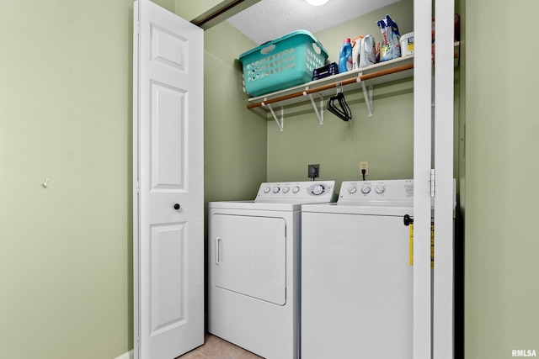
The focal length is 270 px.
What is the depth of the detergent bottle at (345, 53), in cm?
207.8
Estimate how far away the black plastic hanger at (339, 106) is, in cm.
216.0
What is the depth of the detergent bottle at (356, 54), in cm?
200.8
